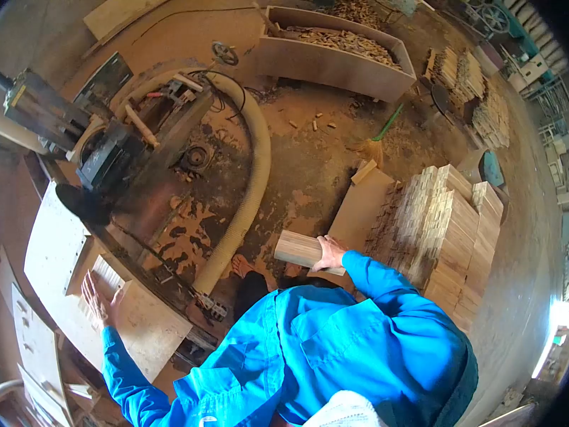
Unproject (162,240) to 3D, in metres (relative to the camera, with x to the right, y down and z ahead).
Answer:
(-0.857, 0.193, 1.363)

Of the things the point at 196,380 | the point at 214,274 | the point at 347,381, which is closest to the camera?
the point at 347,381

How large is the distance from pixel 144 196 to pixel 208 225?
20.47 inches

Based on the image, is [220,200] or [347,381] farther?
[220,200]

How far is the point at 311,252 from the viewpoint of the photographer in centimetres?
73.3

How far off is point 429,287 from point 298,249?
1.817 ft

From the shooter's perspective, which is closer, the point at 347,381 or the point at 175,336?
the point at 347,381

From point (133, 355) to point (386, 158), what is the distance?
2.062 metres

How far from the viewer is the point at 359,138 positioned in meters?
1.681

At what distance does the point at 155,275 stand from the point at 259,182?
36.09 inches

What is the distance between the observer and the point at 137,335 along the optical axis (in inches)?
20.07

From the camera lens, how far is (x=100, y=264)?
46.4cm

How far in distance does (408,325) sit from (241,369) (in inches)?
9.38

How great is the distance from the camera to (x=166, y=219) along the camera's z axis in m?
1.321

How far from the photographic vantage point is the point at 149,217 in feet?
3.834

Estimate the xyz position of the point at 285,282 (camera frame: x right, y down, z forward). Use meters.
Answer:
(0.008, 0.459, 1.421)

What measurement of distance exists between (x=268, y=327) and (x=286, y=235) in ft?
1.404

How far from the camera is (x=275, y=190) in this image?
1555 millimetres

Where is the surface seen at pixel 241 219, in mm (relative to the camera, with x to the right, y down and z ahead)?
(-286, 43, 1448)

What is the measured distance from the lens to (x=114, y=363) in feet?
1.021

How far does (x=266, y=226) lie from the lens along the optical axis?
1.510m

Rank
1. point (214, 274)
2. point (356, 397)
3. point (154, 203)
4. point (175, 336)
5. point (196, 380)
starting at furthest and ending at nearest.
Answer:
point (214, 274) → point (154, 203) → point (175, 336) → point (196, 380) → point (356, 397)

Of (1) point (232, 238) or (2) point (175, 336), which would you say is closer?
(2) point (175, 336)
